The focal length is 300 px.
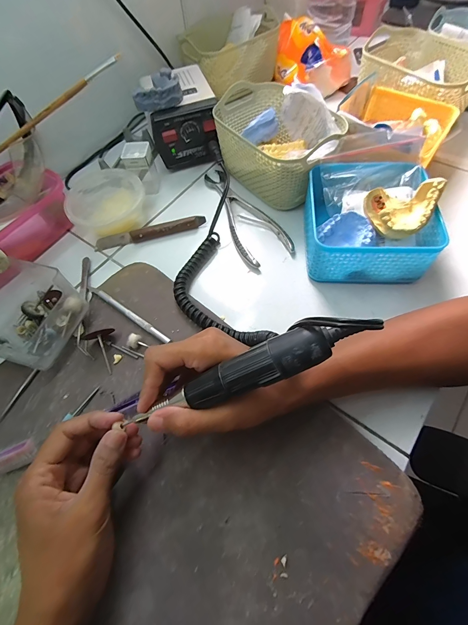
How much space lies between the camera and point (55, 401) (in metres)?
0.306

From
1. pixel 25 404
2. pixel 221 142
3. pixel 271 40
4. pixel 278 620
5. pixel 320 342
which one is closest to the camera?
pixel 320 342

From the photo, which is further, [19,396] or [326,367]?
[19,396]

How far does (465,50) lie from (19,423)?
74.7 centimetres

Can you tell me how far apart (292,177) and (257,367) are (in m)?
0.259

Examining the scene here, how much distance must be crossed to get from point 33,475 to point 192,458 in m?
0.123

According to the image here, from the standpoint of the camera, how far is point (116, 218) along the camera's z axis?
396mm

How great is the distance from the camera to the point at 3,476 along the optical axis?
0.270 metres

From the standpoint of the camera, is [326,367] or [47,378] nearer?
[326,367]

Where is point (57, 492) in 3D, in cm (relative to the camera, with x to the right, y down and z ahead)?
(-12.7, 12.9, 21.3)

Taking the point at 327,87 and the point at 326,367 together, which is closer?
the point at 326,367

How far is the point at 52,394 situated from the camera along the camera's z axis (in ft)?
1.023

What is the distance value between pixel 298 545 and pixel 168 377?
0.565 ft

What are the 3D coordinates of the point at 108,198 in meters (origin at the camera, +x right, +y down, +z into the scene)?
(-0.172, -0.156, 0.407)

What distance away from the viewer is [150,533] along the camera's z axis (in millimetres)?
243

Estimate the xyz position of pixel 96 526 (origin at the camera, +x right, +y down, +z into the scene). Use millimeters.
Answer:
(-94, 145, 202)

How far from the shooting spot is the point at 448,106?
0.389 metres

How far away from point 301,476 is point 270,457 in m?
0.031

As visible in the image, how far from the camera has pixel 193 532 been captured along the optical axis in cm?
24.5

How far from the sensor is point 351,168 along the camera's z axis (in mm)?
350

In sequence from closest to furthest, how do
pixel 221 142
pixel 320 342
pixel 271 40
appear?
pixel 320 342
pixel 221 142
pixel 271 40

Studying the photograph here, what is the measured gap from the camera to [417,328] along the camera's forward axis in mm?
261

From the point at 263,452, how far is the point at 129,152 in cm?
41.1
